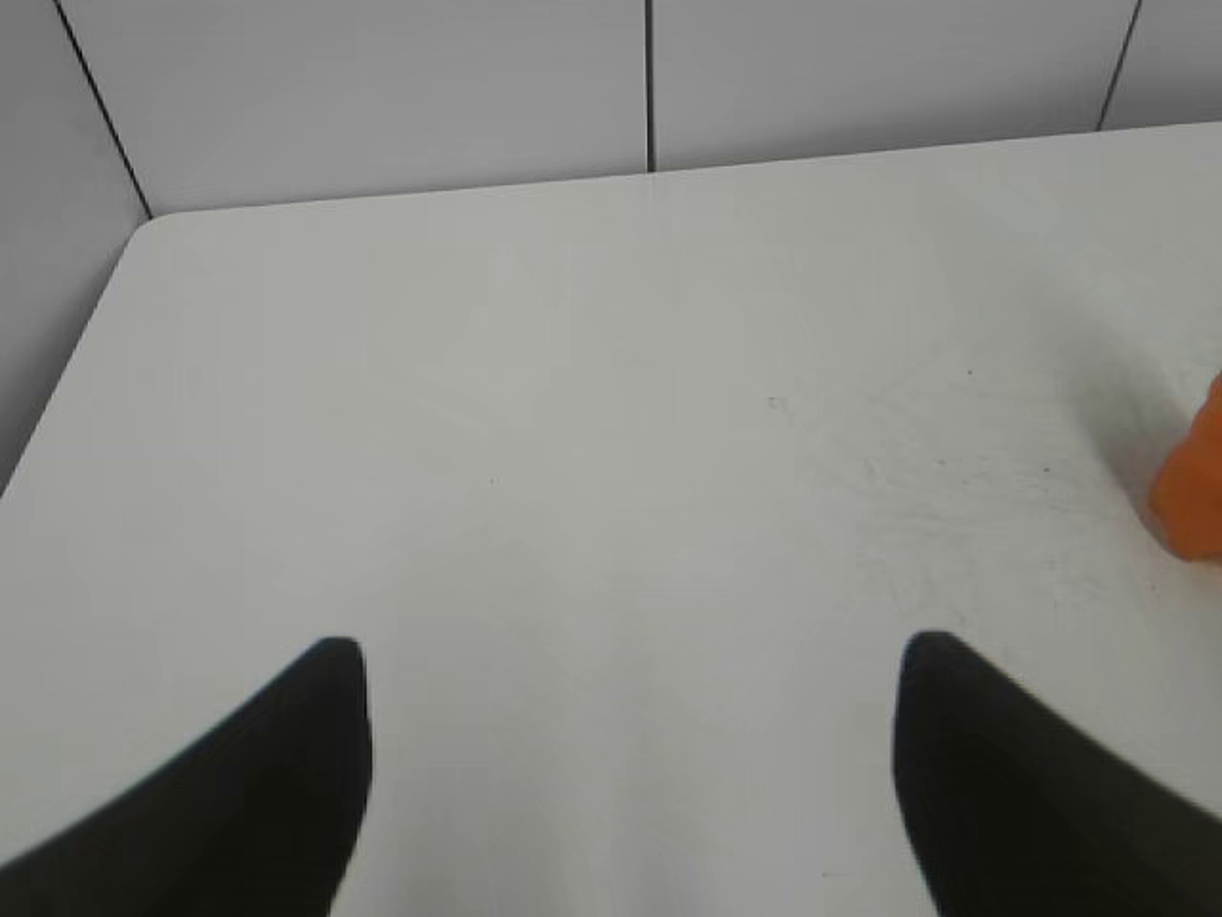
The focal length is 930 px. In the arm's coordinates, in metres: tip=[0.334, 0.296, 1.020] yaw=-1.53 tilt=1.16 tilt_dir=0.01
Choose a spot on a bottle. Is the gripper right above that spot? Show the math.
Bottle: at (1194, 493)
Where the gripper would land: below the image
Gap right in the image: about 0.254 m
Gap up in the image: about 0.209 m
Image right, in the arm's axes = (cos(yaw), sin(yaw)) = (cos(-1.53), sin(-1.53)) = (0.041, -0.999)
Image up, in the arm's axes = (-sin(yaw), cos(yaw)) = (0.999, 0.041)
Move = gap right * image right + gap up * image up = 0.254 * (0.041, -0.999) + 0.209 * (0.999, 0.041) = (0.219, -0.245) m
New position = tip + move = (0.334, 0.296) + (0.219, -0.245) = (0.553, 0.051) m
Length of the move = sqrt(0.219^2 + (-0.245)^2) = 0.329 m
Lined up (within 0.02 m)? 0.329 >= 0.02, so no
